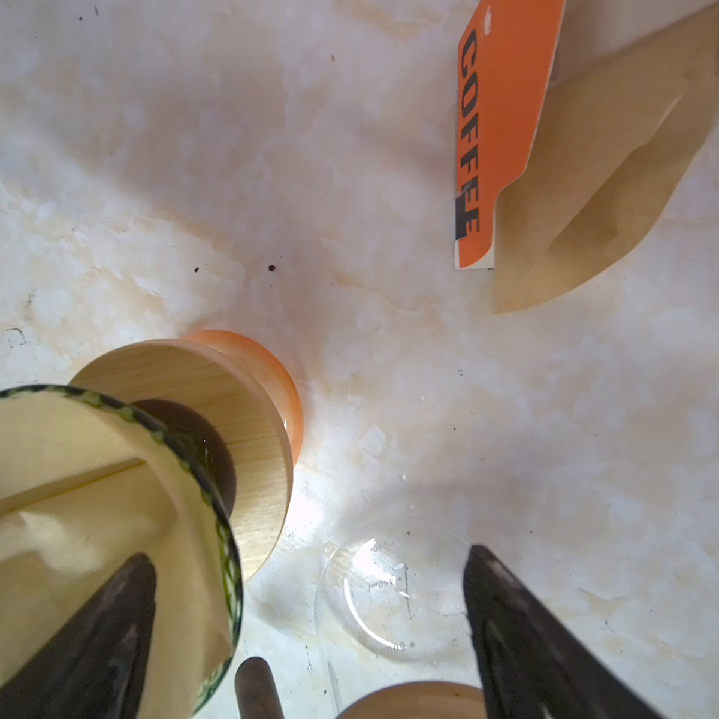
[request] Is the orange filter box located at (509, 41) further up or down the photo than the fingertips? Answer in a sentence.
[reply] In the photo, the orange filter box located at (509, 41) appears further up.
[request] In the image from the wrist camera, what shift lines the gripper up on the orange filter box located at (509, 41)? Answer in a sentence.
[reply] Getting the TCP in line with the orange filter box located at (509, 41) takes 7.9 cm right and 11.4 cm up.
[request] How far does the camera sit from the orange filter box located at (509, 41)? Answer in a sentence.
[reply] The distance from the camera to the orange filter box located at (509, 41) is 15.2 cm.
